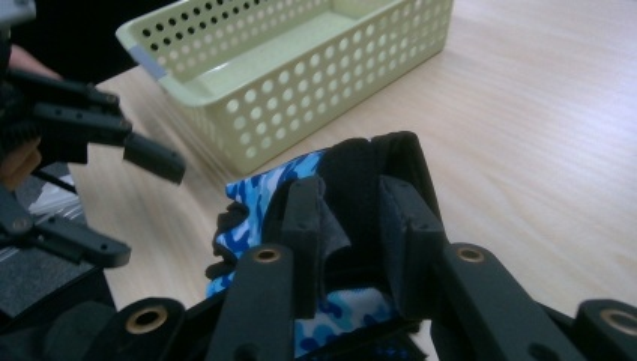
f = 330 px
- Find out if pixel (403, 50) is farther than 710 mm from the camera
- No
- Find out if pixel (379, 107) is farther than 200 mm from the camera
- Yes
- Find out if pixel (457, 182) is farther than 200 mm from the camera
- Yes
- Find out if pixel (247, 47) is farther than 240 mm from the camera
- Yes
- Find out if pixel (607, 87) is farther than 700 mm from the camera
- No
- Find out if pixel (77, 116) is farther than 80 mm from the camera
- Yes
